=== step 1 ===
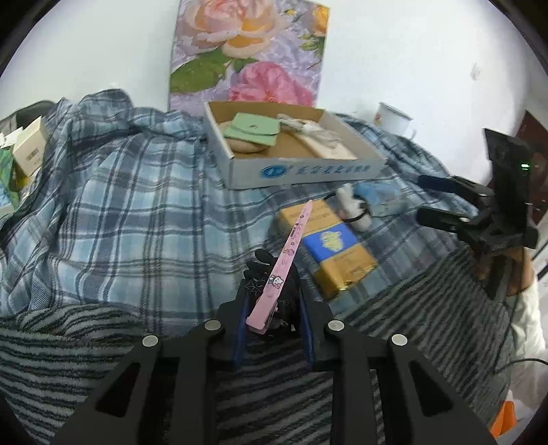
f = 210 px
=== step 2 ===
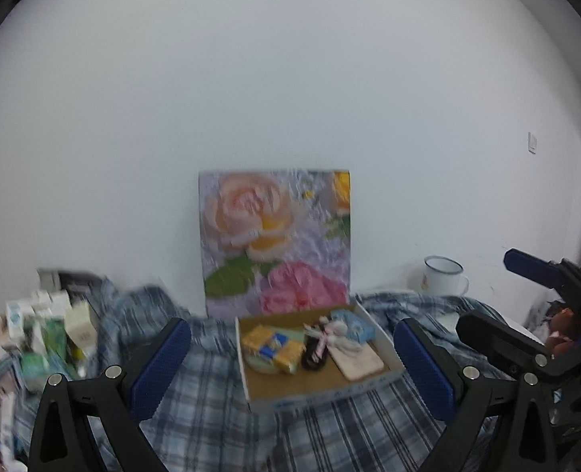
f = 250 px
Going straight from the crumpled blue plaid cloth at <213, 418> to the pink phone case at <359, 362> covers 240 mm.
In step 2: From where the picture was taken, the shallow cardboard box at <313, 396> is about 268 mm away.
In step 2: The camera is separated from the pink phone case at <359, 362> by 348 mm.
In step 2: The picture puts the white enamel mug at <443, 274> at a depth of 486 mm.
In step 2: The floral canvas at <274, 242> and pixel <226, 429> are 337 mm apart.
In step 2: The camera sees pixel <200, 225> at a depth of 452 mm.
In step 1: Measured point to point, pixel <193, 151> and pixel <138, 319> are 223 mm apart.
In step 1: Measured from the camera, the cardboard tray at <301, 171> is 229 mm away.
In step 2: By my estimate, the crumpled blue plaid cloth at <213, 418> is 251 mm from the camera.
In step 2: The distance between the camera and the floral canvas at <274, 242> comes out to 472 mm.
